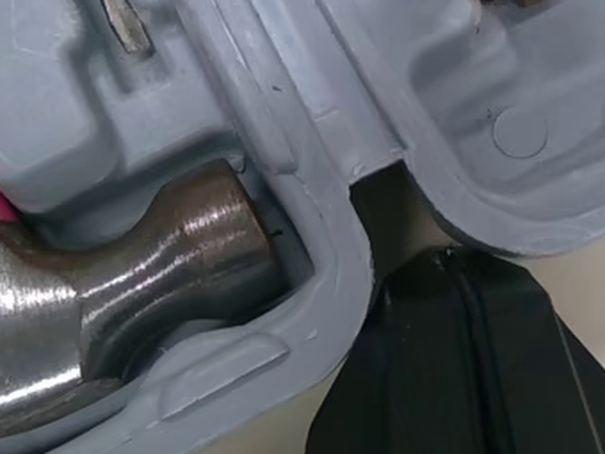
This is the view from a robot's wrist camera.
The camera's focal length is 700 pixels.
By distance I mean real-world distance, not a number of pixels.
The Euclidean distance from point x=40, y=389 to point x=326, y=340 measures 4 cm.
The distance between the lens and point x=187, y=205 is 10 cm.
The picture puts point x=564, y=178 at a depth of 9 cm.
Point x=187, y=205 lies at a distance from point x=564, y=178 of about 5 cm.
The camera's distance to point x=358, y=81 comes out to 10 cm.
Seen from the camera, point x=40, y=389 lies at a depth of 9 cm.
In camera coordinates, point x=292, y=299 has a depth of 9 cm.
